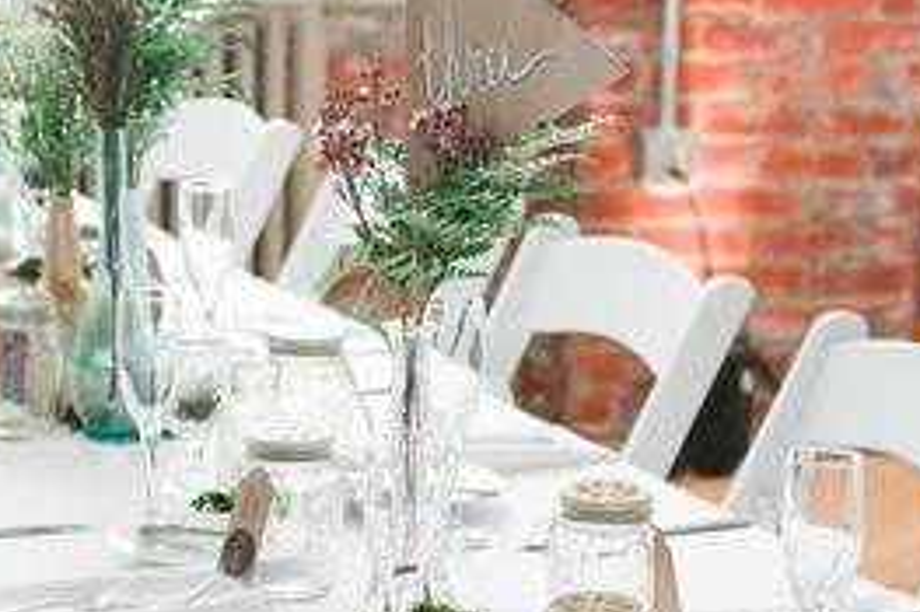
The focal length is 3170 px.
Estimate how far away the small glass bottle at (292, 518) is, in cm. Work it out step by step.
Edge pixels: (280, 416), (296, 598)
True span ≈ 16.3 cm
Apparent span = √((296 − 280)² + (598 − 416)²) = 183 px
Depth = focal length × true span ÷ apparent span = 3170 × 16.3 ÷ 183 = 282.4 cm
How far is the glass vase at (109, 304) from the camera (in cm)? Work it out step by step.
Edge pixels: (111, 130), (109, 441)
True span ≈ 32.5 cm
Apparent span = √((111 − 109)² + (441 − 130)²) = 311 px
Depth = focal length × true span ÷ apparent span = 3170 × 32.5 ÷ 311 = 331.3 cm
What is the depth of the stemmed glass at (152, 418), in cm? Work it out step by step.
Edge pixels: (142, 281), (152, 527)
True span ≈ 24.0 cm
Apparent span = √((152 − 142)² + (527 − 281)²) = 246 px
Depth = focal length × true span ÷ apparent span = 3170 × 24.0 ÷ 246 = 309.3 cm
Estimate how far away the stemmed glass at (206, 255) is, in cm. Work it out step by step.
Edge pixels: (202, 176), (202, 332)
True span ≈ 16.0 cm
Apparent span = 332 − 176 = 156 px
Depth = focal length × true span ÷ apparent span = 3170 × 16.0 ÷ 156 = 325.1 cm
